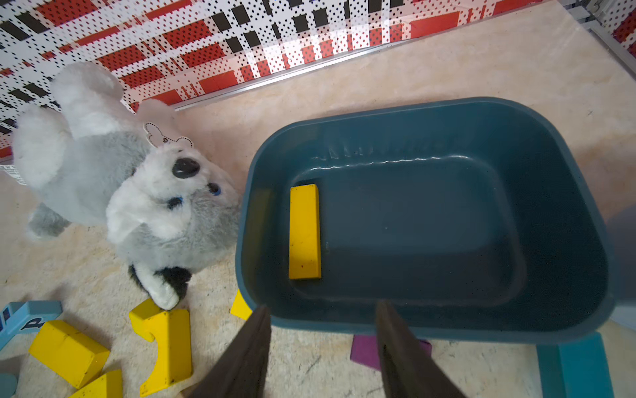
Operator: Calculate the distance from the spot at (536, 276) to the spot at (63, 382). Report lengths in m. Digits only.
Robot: 0.462
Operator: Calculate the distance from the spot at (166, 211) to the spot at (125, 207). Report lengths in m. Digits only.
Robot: 0.033
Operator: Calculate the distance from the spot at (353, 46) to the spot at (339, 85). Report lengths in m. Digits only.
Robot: 0.096
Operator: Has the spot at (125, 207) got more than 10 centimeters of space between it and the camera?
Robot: yes
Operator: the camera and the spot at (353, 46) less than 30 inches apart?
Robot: yes
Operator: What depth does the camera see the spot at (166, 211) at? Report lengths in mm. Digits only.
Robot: 187
